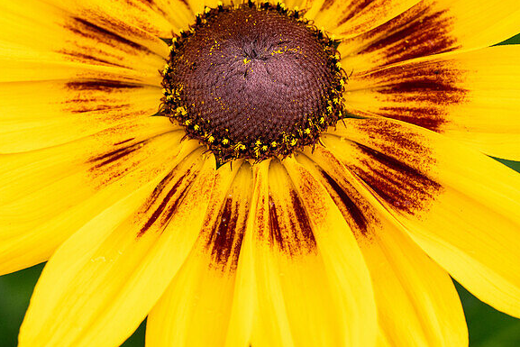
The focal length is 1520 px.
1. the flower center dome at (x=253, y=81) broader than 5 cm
No
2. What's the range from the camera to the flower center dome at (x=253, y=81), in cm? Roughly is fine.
Looks like 18 cm.
